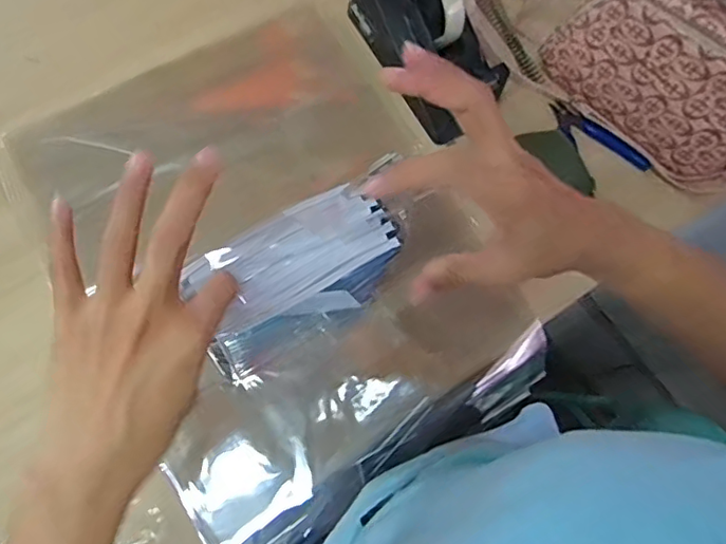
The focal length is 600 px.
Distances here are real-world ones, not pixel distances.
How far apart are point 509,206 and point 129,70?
0.553 meters

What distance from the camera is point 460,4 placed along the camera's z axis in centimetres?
62.7

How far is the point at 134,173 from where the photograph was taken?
0.274 meters

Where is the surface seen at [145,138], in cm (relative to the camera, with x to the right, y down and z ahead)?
(-25.1, -15.3, 66.0)

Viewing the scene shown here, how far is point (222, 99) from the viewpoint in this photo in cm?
68.9

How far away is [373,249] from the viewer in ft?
1.416

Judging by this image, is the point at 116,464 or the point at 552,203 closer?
the point at 116,464

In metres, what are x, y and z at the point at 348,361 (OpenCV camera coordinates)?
(-0.018, 0.094, 0.624)

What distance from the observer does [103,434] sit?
256 mm

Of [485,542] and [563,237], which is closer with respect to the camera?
[485,542]

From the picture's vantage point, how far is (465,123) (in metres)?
0.314

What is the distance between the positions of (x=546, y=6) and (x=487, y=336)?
0.378 meters

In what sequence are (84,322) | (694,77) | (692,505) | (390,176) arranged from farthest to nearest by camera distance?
(694,77)
(390,176)
(84,322)
(692,505)

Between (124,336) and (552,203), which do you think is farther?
(552,203)

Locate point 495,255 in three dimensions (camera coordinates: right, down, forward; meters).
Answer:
(0.071, -0.009, 0.343)

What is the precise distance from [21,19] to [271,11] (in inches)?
11.79

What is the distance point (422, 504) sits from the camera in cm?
37.1

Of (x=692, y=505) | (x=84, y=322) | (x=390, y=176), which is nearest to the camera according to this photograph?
(x=692, y=505)

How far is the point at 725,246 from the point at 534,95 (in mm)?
462

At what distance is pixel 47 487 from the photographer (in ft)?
0.819

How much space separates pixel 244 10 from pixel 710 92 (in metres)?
0.515

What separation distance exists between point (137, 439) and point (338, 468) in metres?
0.357

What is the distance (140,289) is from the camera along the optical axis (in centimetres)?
26.9
